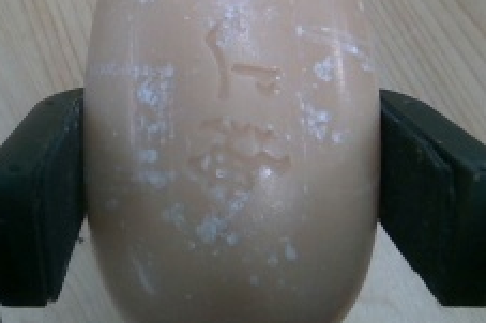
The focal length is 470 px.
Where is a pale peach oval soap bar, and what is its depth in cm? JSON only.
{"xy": [232, 99], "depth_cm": 7.6}
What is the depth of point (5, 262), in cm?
6.9
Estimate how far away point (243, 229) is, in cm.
7.4
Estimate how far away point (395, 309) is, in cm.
17.3
